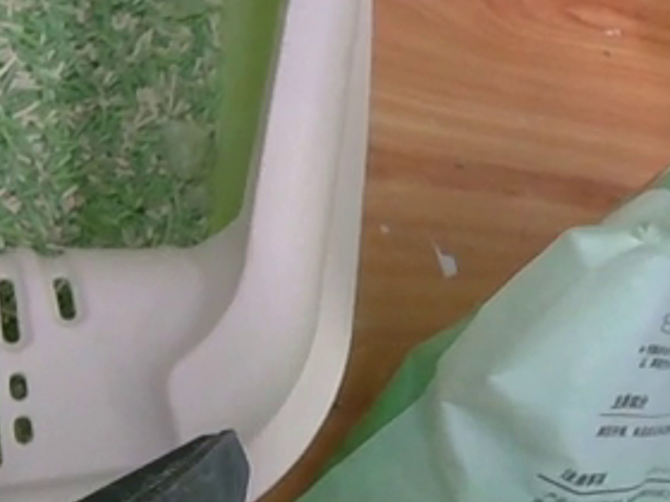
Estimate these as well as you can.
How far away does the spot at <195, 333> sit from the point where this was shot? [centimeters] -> I'd say 23.0cm.
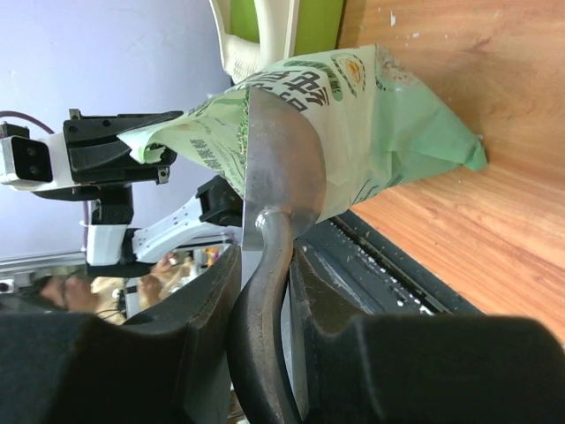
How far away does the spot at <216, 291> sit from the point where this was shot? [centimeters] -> I'd say 9.4cm.
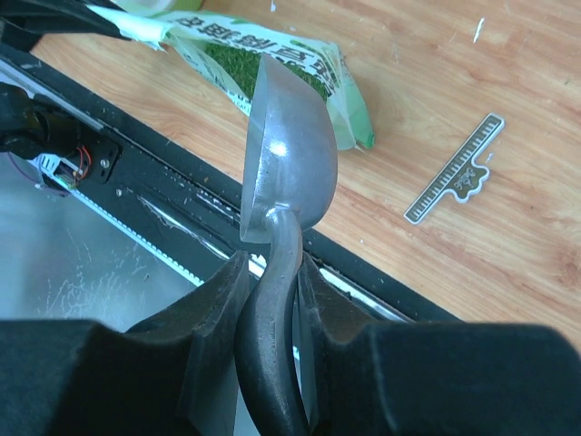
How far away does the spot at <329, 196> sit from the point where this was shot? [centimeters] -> I'd say 16.1cm.
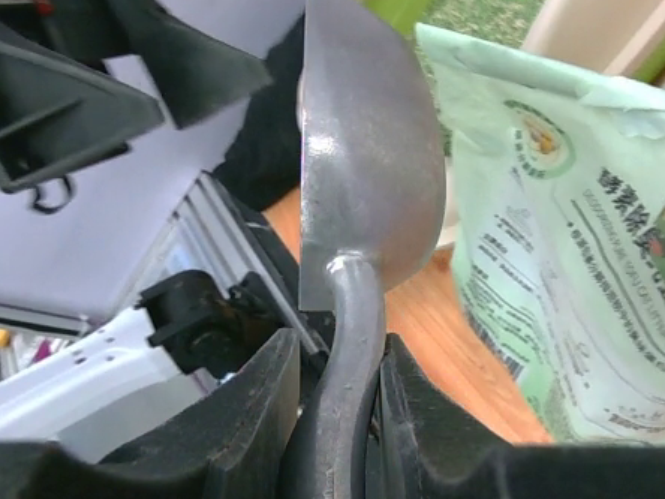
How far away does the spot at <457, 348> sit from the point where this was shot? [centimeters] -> I'd say 48.7cm.
